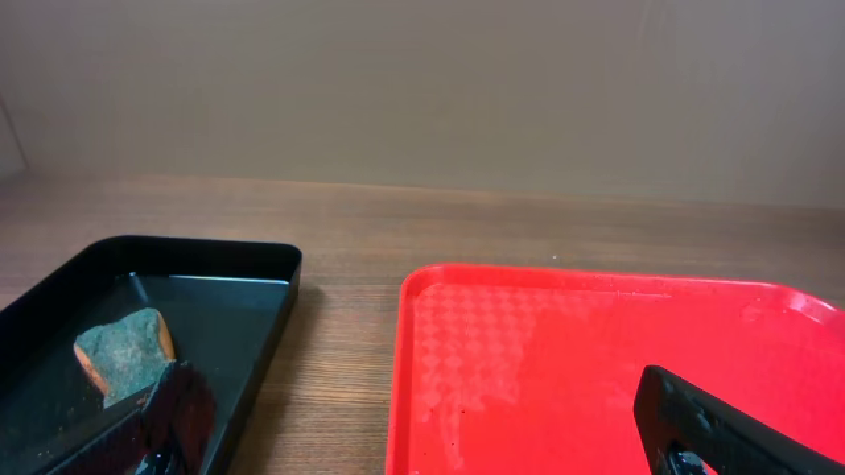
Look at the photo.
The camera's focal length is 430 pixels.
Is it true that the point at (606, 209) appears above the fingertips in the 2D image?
Yes
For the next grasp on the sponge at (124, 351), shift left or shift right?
Left
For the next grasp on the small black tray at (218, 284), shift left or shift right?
Left
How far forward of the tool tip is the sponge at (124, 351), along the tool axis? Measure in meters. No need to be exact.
0.14 meters
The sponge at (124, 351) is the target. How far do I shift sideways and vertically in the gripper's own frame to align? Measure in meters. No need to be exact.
Left 0.19 meters, down 0.11 meters
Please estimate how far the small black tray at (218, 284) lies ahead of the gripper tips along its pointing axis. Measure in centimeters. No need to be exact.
26 centimeters
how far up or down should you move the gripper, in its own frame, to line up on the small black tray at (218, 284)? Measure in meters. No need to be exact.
Down 0.14 meters
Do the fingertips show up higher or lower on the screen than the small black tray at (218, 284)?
Lower
